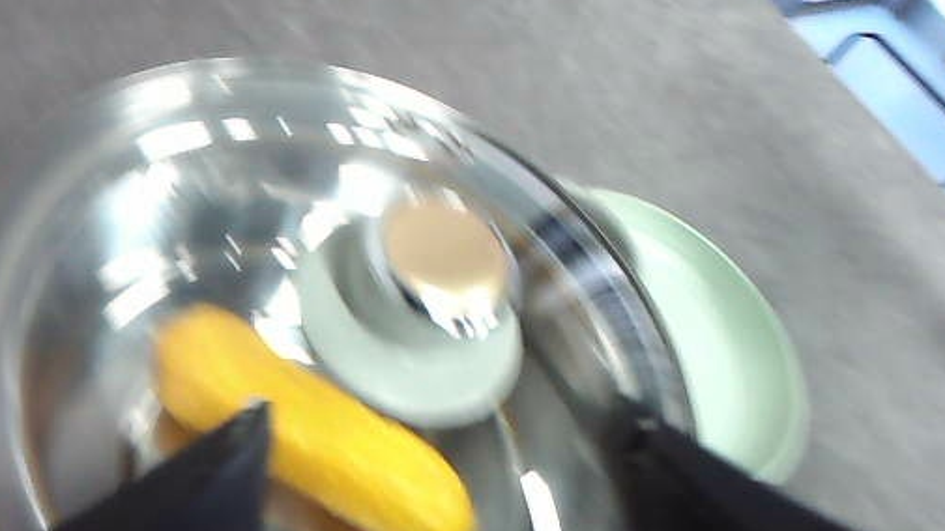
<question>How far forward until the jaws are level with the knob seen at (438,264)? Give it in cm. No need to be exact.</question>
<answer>11</answer>
